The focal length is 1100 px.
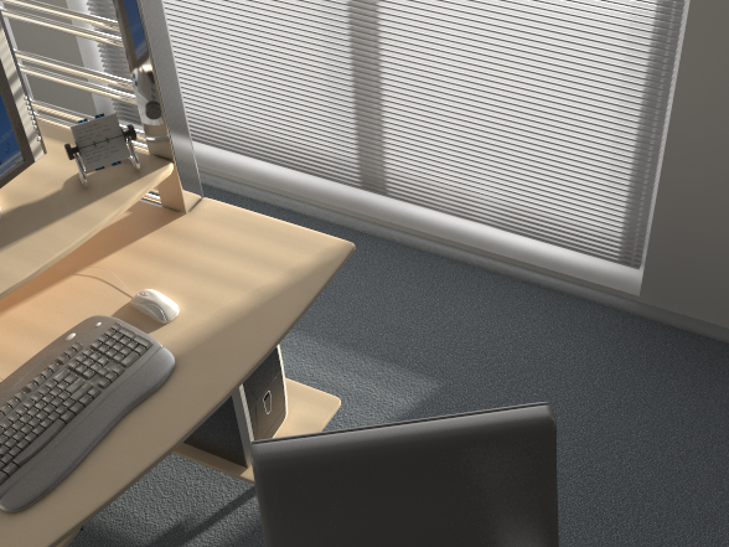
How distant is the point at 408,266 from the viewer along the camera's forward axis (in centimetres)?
352

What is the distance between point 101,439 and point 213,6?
68.4 inches

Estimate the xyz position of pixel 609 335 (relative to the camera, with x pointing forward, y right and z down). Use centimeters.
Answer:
(326, 73, 18)

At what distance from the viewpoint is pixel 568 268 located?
3.40 metres

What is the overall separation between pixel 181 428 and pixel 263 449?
49cm

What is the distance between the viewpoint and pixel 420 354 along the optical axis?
324cm

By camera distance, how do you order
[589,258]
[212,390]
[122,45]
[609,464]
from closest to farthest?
1. [212,390]
2. [122,45]
3. [609,464]
4. [589,258]

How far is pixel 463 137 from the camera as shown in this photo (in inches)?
130

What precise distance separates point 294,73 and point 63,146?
1.07 meters

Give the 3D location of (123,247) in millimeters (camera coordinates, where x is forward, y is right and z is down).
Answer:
(2553, -555, -59)

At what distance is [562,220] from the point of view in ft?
10.9

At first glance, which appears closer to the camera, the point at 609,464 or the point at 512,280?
the point at 609,464

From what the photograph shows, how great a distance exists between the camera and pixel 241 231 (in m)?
2.57

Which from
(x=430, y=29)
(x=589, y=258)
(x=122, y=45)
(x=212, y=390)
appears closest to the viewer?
(x=212, y=390)

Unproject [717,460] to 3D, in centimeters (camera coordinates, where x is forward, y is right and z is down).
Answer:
(291, 94, 50)

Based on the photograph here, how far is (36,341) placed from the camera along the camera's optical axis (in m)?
2.35

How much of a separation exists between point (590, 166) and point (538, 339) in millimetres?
530

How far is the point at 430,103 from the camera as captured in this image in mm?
3287

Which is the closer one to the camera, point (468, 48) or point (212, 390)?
point (212, 390)

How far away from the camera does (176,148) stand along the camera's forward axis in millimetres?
2513

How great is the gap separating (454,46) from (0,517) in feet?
5.86

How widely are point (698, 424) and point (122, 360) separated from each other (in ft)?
5.29
